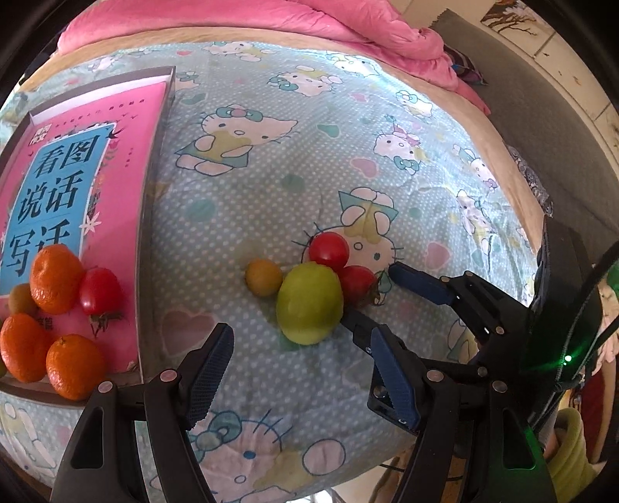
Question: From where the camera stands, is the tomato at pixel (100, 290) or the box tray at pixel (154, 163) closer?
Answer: The tomato.

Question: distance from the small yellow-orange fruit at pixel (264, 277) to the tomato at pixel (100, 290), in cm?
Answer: My estimate is 9.8 cm.

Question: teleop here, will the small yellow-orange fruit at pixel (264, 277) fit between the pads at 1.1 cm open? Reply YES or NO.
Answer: NO

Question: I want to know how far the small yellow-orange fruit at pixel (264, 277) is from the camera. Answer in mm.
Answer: It's about 143 mm away.

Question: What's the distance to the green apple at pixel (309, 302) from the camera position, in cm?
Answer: Its depth is about 13.4 cm.

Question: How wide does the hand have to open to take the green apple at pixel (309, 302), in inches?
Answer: 1.6 in

